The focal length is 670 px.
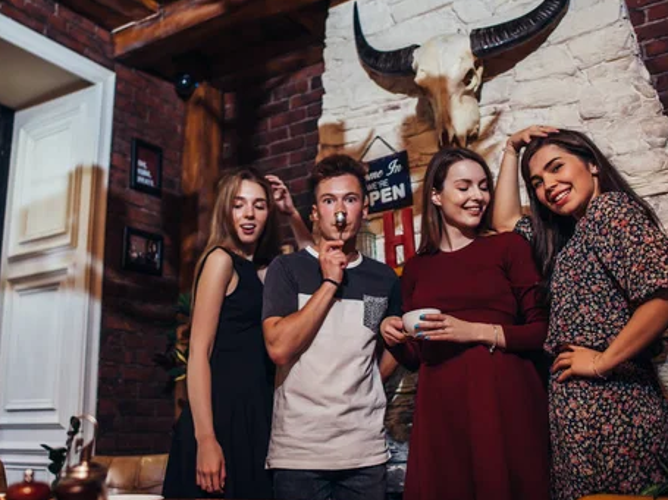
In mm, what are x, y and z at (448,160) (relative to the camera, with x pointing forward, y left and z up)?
(2175, -373, 292)

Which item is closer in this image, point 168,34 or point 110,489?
point 110,489

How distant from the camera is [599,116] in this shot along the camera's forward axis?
2.80m

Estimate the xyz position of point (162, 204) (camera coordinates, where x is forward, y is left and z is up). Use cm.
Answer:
(405, 105, 28)

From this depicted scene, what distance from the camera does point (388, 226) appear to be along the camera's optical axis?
3.20 metres

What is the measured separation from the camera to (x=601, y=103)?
110 inches

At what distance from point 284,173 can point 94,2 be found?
142cm

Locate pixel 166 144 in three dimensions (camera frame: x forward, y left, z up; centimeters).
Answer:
(415, 105, 66)

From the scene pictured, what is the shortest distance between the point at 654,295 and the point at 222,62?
10.7 ft

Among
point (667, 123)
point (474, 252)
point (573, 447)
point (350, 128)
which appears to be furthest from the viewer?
point (350, 128)

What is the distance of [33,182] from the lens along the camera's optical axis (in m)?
3.86

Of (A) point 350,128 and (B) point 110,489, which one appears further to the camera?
(A) point 350,128

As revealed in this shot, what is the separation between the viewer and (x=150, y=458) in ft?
7.58

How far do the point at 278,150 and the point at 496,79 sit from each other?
57.1 inches

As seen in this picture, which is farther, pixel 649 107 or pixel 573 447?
pixel 649 107

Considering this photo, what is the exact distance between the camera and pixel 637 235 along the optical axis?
172cm

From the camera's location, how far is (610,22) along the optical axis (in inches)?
112

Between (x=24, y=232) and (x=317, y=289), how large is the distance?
247 cm

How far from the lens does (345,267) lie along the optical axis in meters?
2.16

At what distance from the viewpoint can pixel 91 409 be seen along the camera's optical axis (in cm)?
342

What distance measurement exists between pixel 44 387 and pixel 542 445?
2.68 m

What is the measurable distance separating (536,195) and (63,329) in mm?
2564

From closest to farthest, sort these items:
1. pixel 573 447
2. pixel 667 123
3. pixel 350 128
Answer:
pixel 573 447
pixel 667 123
pixel 350 128
